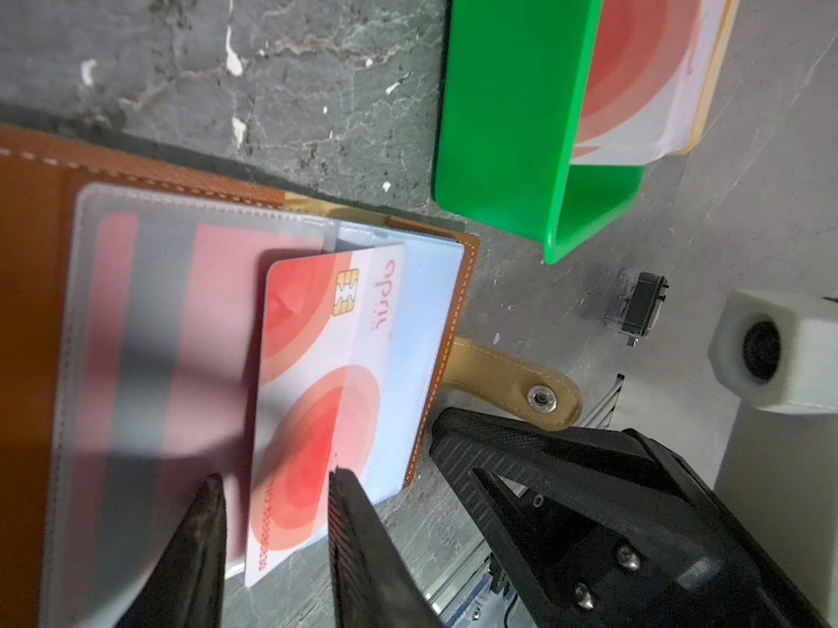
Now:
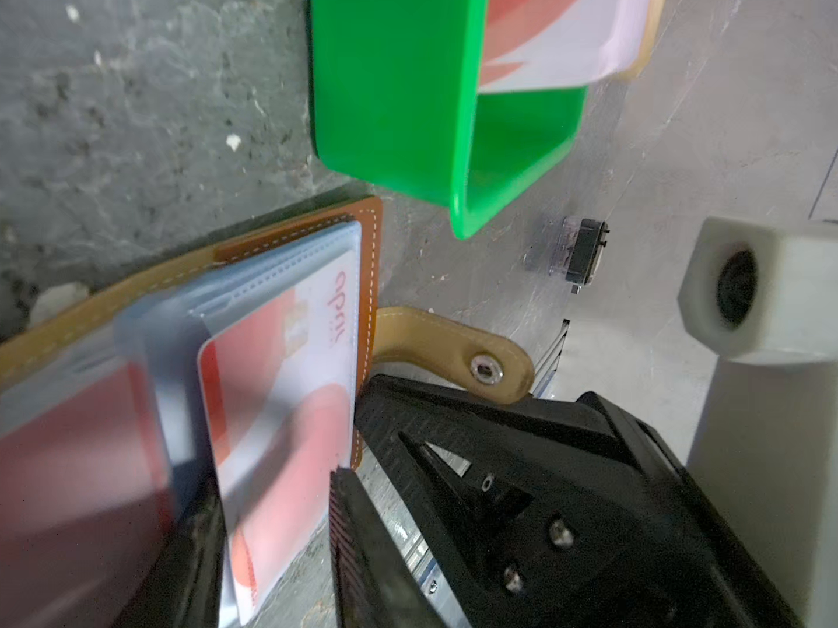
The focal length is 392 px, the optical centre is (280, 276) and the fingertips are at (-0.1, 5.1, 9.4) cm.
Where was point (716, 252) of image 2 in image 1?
[742, 319]
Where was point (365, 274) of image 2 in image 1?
[455, 299]
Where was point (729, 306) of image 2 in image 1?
[757, 364]
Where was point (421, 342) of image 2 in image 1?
[483, 373]
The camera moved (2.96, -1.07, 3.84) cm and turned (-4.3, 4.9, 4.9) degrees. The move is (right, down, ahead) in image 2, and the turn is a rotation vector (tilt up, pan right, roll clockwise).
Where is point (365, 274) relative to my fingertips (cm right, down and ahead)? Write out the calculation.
Same point in image 1: (455, 299)
Lens distortion: small
Without the rotation = (455, 299) rotated by (4.3, -4.9, -4.9) degrees = (416, 256)
Disparity in x = 416 - 365 = 51 px
Pixels from centre = 416 - 280 = 136 px
Depth = (focal length · move right - pixels from centre · move ahead) / disparity = (392 · 2.96 - 136 · 3.84) / 51 = (1160.32 - 522.24) / 51 = 638.08 / 51 = 12.5 cm
Right of the camera = (x - centre x) · depth / focal length = (365 - 280) · 12.5 / 392 = 2.7 cm
Down from the camera = (y - centre y) · depth / focal length = (274 - 276) · 12.5 / 392 = -0.1 cm
Offset = (right, down, depth) - fingertips = (2.7, -0.1, 12.5) - (-0.1, 5.1, 9.4) = (2.8, -5.2, 3.1) cm
Between the fingers? no
